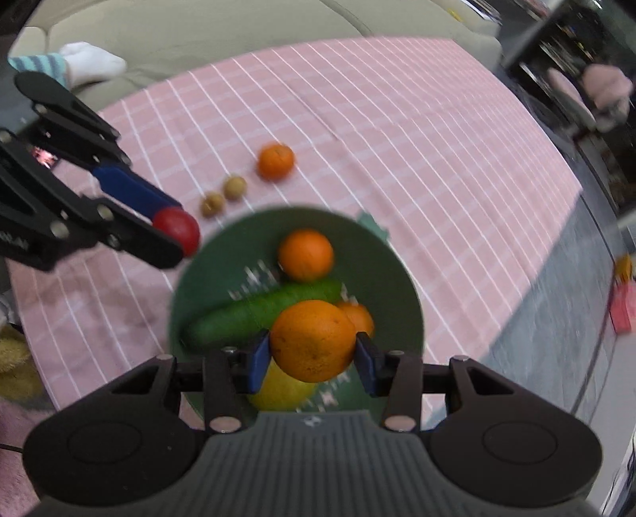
Checking: how far is pixel (128, 102) from my camera right now? Roughly is fine.
About 33 centimetres

Distance, pixel (358, 210) to pixel (128, 102)? Roughly is fine.
About 37 centimetres

Distance from camera: which is greater, pixel (549, 236) or pixel (217, 91)?
Pixel (549, 236)

Which is more close to camera, pixel (74, 147) or pixel (405, 304)?
Pixel (74, 147)

Please identify which of pixel (358, 210) and pixel (391, 251) is nearest the camera.
Pixel (391, 251)

What's the 3D distance pixel (549, 236) to pixel (217, 91)? Roughly is fine.
About 63 centimetres

I'd like to know the distance between pixel (391, 251) and pixel (405, 304). Roughly is fine.
About 5 centimetres

